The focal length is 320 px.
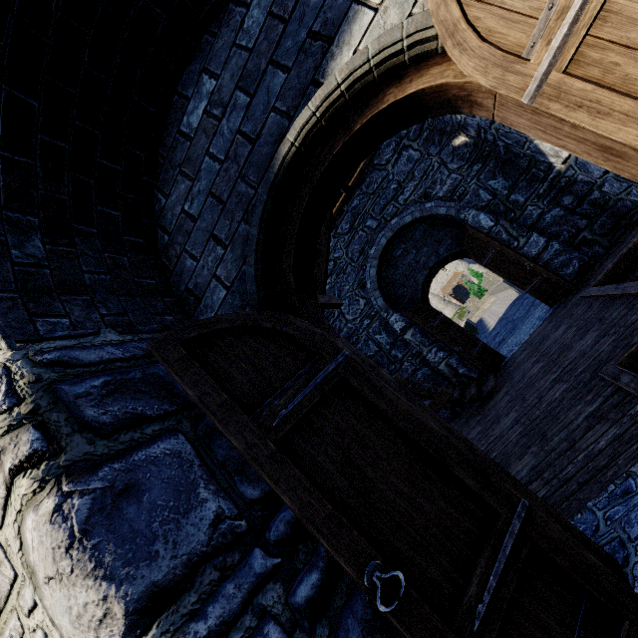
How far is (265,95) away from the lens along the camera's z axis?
2.14 m

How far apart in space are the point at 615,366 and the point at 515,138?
17.7 ft

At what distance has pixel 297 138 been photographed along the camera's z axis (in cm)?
192

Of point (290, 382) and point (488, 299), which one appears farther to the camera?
point (488, 299)

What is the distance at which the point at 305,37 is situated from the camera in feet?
6.54

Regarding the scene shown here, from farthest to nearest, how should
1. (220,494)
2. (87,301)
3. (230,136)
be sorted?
(230,136) → (87,301) → (220,494)

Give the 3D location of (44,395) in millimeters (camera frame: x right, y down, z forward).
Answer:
(-1186, 329, 1378)

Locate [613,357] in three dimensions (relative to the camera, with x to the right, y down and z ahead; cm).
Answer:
(309, 40, 335)

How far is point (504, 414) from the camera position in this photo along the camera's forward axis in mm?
5039

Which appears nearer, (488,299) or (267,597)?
(267,597)

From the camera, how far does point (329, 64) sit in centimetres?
193

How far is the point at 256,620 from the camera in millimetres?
1113

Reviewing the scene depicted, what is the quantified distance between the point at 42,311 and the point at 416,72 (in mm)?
2430

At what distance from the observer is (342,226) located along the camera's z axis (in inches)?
364

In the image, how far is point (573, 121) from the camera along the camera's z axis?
1406 mm

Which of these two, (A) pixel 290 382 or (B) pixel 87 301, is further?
(B) pixel 87 301

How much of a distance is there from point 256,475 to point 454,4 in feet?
7.88

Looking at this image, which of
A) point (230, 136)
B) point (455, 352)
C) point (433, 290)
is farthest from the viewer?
point (433, 290)

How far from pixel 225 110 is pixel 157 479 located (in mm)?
2369

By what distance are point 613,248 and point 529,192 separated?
2.04 m

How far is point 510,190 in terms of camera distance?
7418 mm

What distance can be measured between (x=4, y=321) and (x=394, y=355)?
812 centimetres

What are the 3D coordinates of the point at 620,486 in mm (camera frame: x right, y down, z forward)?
(2005, 1117, 2121)
